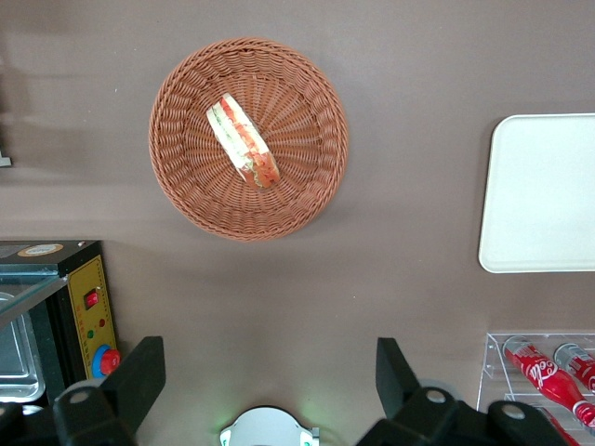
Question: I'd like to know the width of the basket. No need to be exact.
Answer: 0.29 metres

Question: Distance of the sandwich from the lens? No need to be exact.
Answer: 0.48 metres

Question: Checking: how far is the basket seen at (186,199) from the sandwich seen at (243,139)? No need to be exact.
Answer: 0.15 metres

